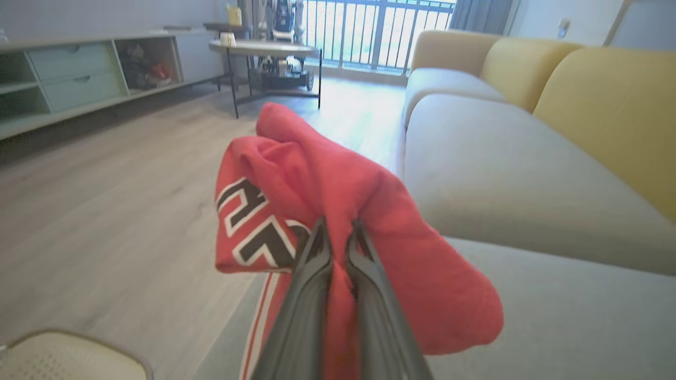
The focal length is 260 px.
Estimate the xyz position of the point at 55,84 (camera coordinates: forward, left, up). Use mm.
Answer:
(1217, 1437, 596)

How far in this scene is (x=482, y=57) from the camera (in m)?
2.300

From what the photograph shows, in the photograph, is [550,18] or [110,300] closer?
[110,300]

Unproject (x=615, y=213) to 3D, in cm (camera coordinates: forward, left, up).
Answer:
(52.9, -59.2, -2.6)

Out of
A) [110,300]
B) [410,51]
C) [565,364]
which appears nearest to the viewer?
[565,364]

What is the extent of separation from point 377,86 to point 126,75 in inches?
99.84

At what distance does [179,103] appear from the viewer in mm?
2057

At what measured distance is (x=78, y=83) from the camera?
1319 millimetres

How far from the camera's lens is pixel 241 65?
2.657 m

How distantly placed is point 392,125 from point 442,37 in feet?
3.666

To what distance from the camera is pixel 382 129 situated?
1943 millimetres

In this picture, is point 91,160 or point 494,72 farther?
point 494,72

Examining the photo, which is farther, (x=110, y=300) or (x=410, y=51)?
(x=410, y=51)

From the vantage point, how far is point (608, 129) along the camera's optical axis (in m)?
0.827

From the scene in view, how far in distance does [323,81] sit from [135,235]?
9.585 feet

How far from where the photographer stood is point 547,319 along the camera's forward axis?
11.08 inches

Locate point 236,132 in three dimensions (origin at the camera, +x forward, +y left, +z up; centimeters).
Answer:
(166.0, 66.2, 44.8)

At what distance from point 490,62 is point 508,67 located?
462 mm

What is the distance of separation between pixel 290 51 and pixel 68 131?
4.889 feet

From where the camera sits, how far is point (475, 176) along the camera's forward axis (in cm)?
61.1

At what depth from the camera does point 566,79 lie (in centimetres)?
110.9

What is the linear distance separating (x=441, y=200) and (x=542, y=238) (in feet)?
0.688

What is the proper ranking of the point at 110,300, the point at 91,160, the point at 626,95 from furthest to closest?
the point at 91,160
the point at 626,95
the point at 110,300
